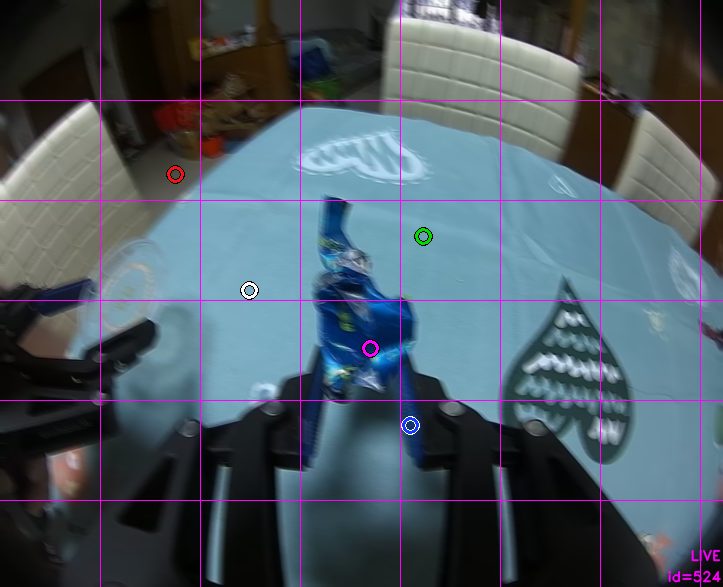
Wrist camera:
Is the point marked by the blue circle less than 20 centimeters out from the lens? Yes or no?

yes

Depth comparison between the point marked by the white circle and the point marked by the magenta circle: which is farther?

the point marked by the white circle

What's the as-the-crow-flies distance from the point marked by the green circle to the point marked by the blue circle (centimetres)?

19.3 centimeters

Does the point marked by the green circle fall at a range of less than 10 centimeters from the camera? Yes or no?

no

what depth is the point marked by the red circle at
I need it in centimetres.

181.6 centimeters

